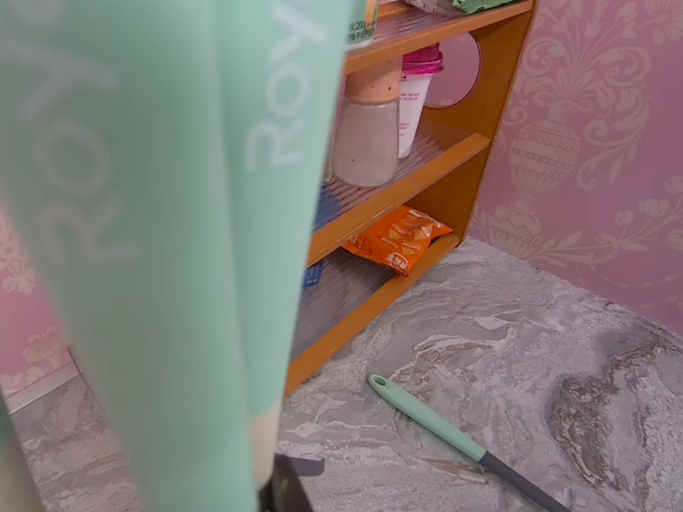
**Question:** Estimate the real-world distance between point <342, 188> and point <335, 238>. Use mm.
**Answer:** 87 mm

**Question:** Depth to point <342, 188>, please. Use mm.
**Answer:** 421 mm

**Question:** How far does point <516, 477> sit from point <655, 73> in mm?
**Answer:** 434 mm

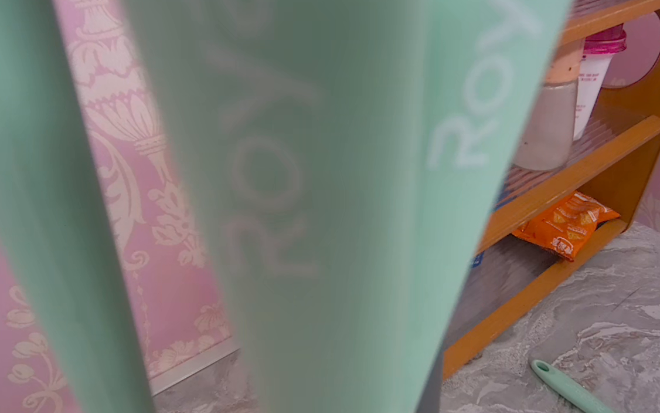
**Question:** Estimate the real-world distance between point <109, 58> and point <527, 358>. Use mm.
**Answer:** 448 mm

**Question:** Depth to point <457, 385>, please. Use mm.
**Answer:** 374 mm

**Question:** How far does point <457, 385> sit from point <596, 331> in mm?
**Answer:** 172 mm

